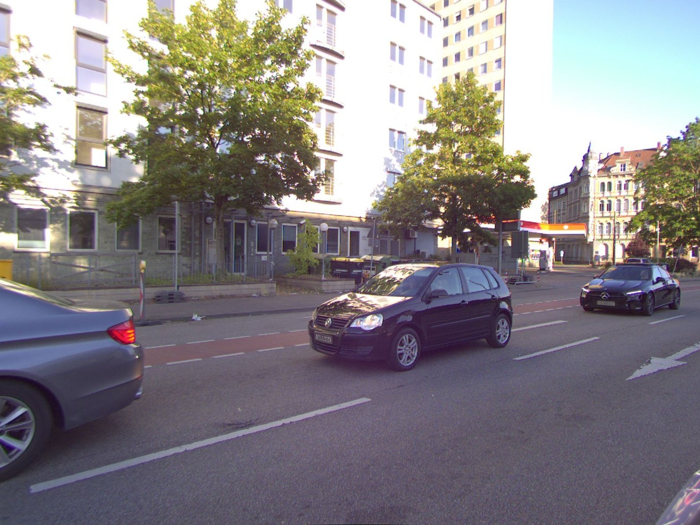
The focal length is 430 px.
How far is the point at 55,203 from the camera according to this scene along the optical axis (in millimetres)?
16620

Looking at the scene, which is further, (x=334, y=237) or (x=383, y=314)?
(x=334, y=237)

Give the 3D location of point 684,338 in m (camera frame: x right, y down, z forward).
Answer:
(6.29, 1.38, 8.04)

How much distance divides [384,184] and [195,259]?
521 inches

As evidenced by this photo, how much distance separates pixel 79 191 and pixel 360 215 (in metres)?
14.8

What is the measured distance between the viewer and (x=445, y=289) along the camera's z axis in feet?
23.1

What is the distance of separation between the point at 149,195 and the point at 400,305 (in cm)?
1128

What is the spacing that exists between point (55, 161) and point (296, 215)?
10.5m

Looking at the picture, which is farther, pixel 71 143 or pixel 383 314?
pixel 71 143

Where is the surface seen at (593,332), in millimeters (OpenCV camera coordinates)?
(4992, 1378, 8788)

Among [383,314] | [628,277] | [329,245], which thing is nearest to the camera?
[383,314]

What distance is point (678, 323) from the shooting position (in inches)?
393

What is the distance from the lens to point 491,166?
22310 mm

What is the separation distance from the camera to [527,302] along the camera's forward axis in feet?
49.4

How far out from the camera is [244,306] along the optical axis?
42.7 feet

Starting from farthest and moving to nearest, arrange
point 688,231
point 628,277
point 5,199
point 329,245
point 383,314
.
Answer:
point 688,231 > point 329,245 > point 5,199 > point 628,277 > point 383,314

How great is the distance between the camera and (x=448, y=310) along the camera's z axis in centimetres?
650

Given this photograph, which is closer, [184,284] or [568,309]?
[568,309]

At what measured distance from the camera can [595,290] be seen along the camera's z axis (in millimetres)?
12550

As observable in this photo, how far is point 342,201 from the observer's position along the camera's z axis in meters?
25.9

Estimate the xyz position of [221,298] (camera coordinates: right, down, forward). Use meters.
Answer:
(-4.20, 1.13, 14.33)

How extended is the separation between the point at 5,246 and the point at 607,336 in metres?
18.8

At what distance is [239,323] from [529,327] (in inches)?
263
